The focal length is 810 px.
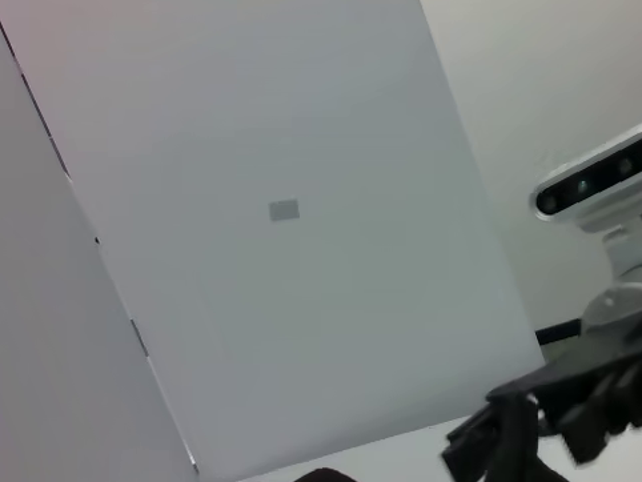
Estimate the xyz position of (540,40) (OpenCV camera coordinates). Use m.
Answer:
(0.568, -0.521, 2.141)

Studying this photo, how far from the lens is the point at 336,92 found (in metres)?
0.849

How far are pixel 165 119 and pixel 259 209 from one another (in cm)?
13.8

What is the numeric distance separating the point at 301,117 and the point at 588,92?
1.506m

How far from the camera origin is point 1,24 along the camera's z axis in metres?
0.864

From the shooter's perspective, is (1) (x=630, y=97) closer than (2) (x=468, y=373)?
No

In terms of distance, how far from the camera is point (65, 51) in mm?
868

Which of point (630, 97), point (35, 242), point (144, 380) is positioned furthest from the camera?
point (630, 97)

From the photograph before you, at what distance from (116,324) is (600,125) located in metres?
1.654

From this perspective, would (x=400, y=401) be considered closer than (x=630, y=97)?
Yes

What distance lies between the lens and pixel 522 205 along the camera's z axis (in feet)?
7.341

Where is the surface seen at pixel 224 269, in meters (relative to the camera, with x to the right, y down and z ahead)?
(-0.107, 0.032, 0.898)

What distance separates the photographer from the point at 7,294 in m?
0.708

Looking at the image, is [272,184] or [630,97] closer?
[272,184]

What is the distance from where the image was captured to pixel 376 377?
0.903 metres

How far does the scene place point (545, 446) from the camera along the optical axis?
746 mm

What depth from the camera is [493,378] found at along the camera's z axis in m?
0.887

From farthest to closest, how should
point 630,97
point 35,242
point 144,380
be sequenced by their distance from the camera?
point 630,97, point 144,380, point 35,242

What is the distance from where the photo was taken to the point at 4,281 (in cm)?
71.3

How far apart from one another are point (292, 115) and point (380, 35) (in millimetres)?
121

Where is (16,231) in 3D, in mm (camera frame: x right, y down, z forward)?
(-284, -9, 759)

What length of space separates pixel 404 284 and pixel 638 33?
1.542 m

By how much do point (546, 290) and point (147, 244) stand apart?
161.4 centimetres
